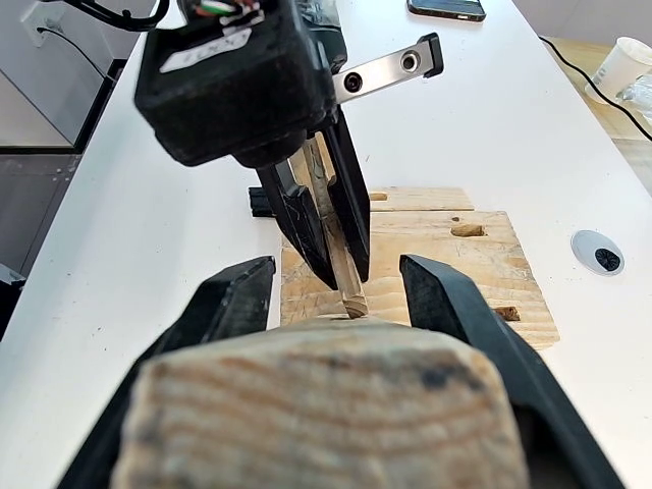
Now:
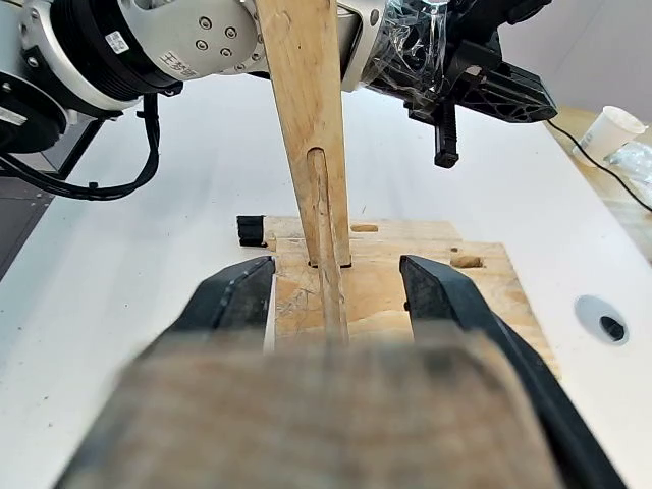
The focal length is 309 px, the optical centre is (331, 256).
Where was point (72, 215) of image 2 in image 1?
[99, 183]
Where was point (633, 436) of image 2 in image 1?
[621, 356]
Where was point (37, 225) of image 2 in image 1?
[69, 194]
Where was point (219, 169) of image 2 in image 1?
hidden
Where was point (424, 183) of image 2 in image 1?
[426, 131]
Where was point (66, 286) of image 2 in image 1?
[103, 245]
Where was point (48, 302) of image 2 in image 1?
[89, 259]
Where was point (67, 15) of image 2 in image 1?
out of view
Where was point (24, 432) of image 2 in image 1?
[84, 363]
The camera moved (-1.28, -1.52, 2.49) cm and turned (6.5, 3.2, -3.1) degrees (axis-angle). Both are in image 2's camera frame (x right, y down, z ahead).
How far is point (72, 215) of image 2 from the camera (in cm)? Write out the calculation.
In image 1: (99, 183)
Lens distortion: small
With the camera's turn undone = (99, 183) rotated by (-6.5, -3.2, 3.1) degrees = (80, 204)
Parallax in y = 204 - 215 = -11 px
Pixels from centre = 204 - 256 = -52 px
Depth = (focal length * move down - pixels from centre * move ahead) / parallax = (309 * (-1.52) - (-52) * 2.49) / (-11) = (-469.68 - (-129.48)) / (-11) = -340.2 / (-11) = 30.9 cm
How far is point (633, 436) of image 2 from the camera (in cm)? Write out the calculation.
In image 1: (621, 356)
Lens distortion: too large to triangulate
Estimated depth: about 24.7 cm
